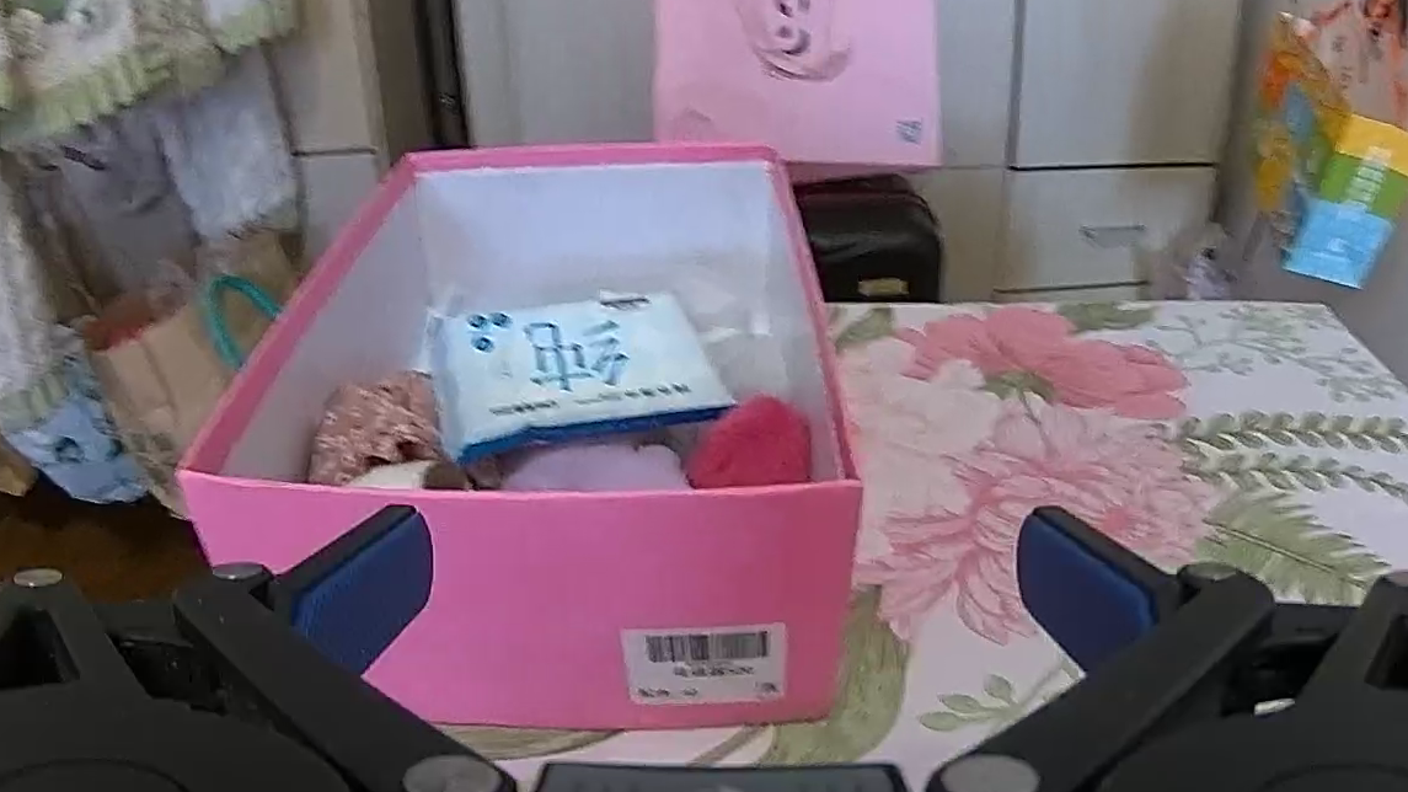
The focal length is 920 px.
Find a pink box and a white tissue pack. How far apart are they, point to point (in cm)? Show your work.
Pink box: at (544, 582), depth: about 25.4 cm
White tissue pack: at (613, 365), depth: about 38.6 cm
Difference in the image plane: about 5.4 cm
Depth difference = 38.6 - 25.4 = 13.2 cm
Straight-line distance = sqrt(difference in the image plane^2 + depth difference^2) = sqrt(5.4^2 + 13.2^2) = 14.3 cm
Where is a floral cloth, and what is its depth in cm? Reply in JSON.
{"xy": [1247, 437], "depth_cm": 42.3}
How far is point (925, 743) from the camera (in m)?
0.283
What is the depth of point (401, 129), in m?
1.294
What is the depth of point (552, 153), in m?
0.490
